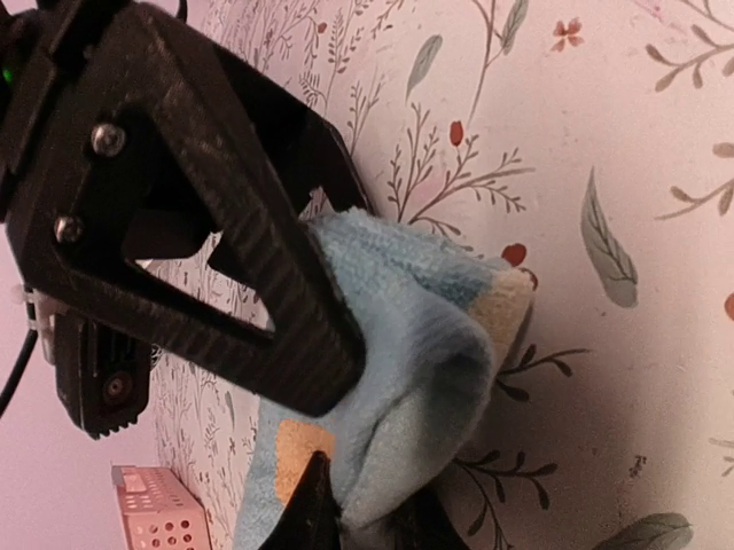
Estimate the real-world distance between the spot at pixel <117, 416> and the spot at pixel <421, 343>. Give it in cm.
13.0
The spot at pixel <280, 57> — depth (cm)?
23.0
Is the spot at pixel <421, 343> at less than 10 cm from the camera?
yep
